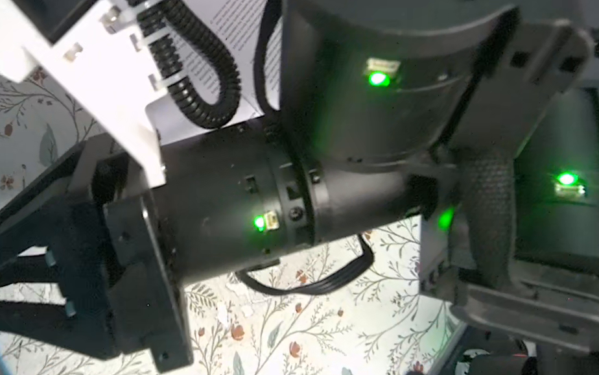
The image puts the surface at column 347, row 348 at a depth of 42.9cm.
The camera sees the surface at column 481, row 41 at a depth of 11.5cm.
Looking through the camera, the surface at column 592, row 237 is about 16.8cm away.
